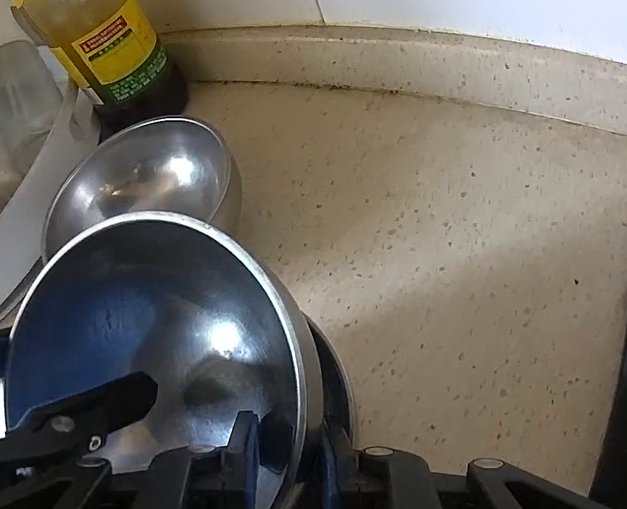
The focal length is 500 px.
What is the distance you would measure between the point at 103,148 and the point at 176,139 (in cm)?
4.9

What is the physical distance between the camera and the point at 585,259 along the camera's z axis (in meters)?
0.225

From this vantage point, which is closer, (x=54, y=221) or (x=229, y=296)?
(x=229, y=296)

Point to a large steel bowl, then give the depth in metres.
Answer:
[156,326], 0.166 metres

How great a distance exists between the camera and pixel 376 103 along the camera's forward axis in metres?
0.315

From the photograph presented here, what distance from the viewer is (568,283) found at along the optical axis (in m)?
0.221

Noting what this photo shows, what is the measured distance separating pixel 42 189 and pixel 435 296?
0.799ft

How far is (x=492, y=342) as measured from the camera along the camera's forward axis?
21.6 centimetres

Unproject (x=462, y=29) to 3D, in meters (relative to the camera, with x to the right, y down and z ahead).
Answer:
(0.088, -0.133, 0.269)

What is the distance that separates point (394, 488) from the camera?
0.079 m

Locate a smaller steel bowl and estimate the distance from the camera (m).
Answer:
(148, 175), 0.275 m

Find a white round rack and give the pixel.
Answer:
(5, 243)

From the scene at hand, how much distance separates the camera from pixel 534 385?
20.1cm

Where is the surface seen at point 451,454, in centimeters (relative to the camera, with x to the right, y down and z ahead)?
(5.9, 8.2, 19.4)

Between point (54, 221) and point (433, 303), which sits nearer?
point (433, 303)

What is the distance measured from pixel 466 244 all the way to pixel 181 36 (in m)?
0.258

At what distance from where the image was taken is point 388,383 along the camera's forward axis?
21.8 cm

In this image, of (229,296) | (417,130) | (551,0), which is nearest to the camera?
(229,296)

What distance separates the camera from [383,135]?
298 mm

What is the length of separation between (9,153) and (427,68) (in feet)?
0.928
